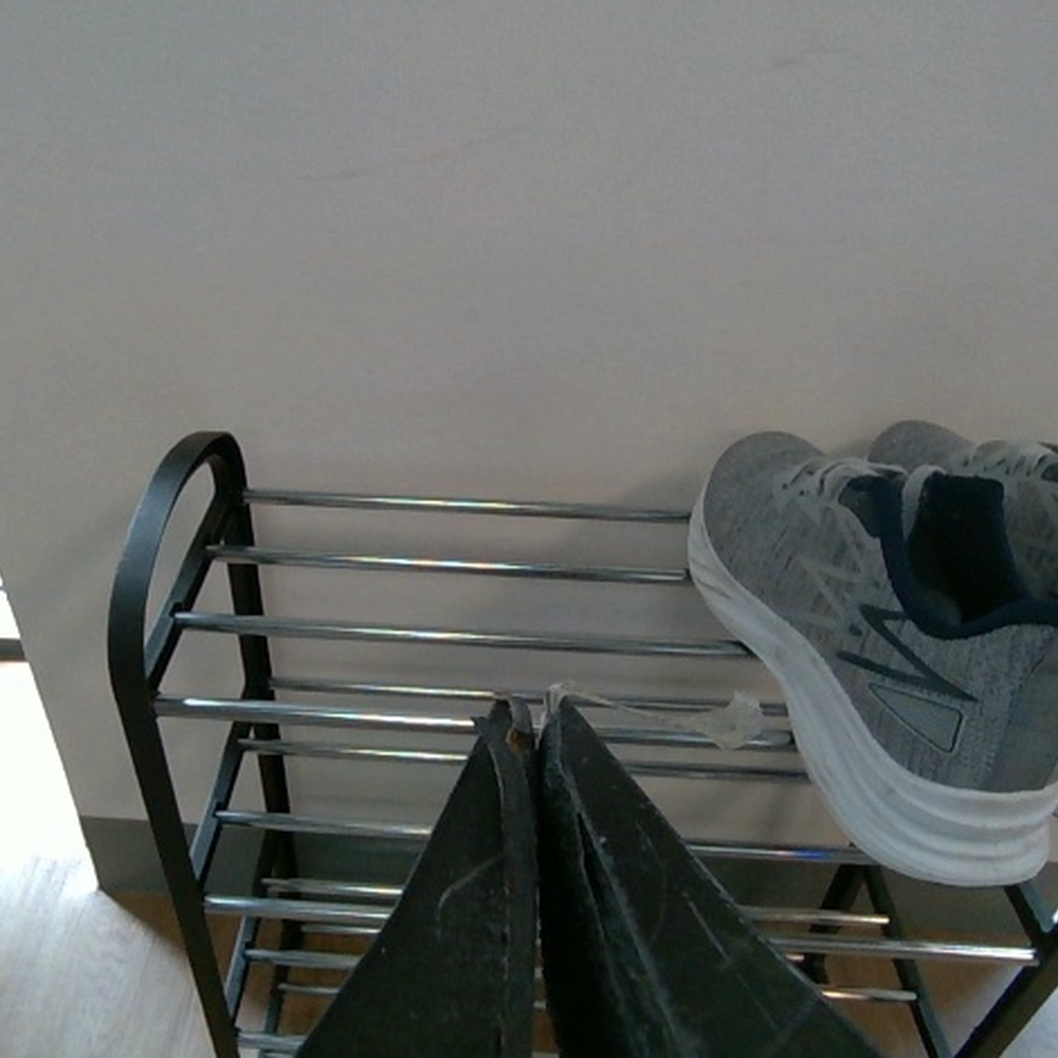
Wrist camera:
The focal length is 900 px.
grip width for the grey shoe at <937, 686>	10.7 cm.
